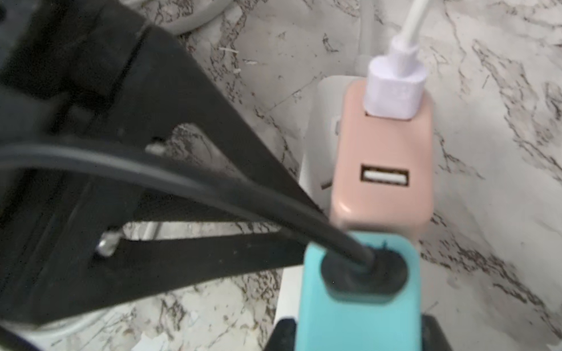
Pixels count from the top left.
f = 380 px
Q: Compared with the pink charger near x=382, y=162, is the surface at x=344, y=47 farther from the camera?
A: Yes.
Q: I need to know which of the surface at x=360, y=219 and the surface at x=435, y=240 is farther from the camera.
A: The surface at x=435, y=240.
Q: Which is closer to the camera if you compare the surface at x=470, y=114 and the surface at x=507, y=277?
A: The surface at x=507, y=277.
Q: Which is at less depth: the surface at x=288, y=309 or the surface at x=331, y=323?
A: The surface at x=331, y=323.
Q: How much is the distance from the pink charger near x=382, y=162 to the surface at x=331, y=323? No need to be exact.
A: 4 cm.
